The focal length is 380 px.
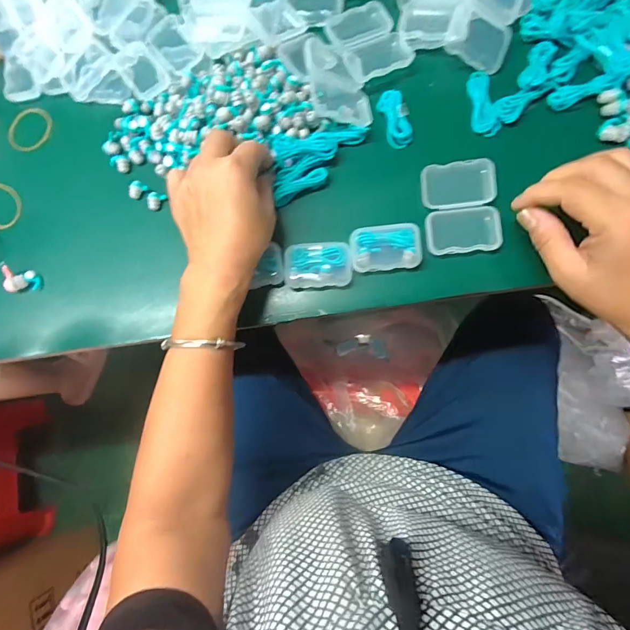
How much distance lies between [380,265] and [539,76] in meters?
0.199

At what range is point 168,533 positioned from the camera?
234mm

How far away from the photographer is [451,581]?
0.247 m

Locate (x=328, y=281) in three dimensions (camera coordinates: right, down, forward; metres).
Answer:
(0.009, -0.026, 0.321)

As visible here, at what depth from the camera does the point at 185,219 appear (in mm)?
287

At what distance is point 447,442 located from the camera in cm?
45.5

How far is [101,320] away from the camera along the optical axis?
33.5 centimetres

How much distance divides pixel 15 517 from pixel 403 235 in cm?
120.6

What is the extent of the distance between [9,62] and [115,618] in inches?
19.66

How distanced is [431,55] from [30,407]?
1.159 meters

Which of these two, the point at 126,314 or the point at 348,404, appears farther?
the point at 348,404

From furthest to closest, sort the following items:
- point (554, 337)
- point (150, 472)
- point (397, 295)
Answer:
point (554, 337) → point (397, 295) → point (150, 472)

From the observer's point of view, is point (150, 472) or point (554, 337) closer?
point (150, 472)

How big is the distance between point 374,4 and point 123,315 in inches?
14.21

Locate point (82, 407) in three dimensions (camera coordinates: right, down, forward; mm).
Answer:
(-690, 274, 1052)

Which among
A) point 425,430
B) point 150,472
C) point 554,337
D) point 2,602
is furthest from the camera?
point 2,602

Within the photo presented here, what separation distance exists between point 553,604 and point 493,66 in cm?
40.8

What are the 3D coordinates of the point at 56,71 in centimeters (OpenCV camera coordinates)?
(-25.1, -23.2, 36.4)

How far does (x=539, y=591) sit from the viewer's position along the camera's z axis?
24.7cm

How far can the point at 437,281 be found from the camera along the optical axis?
0.335 metres

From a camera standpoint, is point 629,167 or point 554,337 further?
point 554,337

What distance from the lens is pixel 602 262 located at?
0.256 meters

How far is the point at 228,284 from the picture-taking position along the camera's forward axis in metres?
0.271
